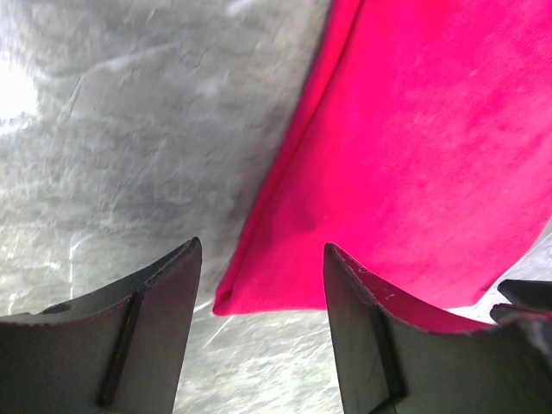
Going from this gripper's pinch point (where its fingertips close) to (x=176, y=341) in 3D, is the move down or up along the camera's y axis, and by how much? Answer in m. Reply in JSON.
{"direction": "down", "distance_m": 0.028}

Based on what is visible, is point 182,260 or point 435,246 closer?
point 182,260

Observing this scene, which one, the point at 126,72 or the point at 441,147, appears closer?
the point at 126,72

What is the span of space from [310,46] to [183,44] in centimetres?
4.9

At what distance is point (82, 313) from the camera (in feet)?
0.233

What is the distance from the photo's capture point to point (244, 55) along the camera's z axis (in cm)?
12.4

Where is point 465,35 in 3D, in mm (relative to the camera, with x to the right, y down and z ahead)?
(83, -76, 146)

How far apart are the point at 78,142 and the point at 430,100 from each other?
5.98 inches

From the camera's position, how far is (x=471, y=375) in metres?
0.043

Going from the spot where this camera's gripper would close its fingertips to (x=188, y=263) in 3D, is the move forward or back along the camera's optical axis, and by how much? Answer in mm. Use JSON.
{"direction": "back", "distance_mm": 21}

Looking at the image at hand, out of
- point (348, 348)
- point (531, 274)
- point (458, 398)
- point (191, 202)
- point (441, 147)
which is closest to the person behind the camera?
point (458, 398)

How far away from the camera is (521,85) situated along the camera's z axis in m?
0.172

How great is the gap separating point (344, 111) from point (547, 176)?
0.170 metres

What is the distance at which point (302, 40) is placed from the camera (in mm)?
129

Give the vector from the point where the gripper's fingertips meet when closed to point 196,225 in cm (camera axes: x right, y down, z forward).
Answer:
(-3.1, -1.0, 0.8)

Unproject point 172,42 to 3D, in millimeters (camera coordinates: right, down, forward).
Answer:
(-34, -56, 112)

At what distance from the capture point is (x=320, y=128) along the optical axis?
0.146 m

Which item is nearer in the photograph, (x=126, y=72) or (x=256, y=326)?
(x=126, y=72)

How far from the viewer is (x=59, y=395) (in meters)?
0.059

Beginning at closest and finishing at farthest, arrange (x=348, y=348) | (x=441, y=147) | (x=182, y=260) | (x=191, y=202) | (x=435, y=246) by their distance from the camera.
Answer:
(x=348, y=348)
(x=182, y=260)
(x=191, y=202)
(x=441, y=147)
(x=435, y=246)

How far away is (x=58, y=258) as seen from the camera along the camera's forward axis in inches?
5.46

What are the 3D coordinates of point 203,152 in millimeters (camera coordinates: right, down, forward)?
(-29, -23, 139)

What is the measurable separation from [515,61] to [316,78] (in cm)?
10.5

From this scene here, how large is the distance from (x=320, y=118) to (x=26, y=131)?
0.352ft

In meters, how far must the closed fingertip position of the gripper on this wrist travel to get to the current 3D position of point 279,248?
0.024

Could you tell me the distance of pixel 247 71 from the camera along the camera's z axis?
0.127 metres

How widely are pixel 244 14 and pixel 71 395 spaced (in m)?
0.119
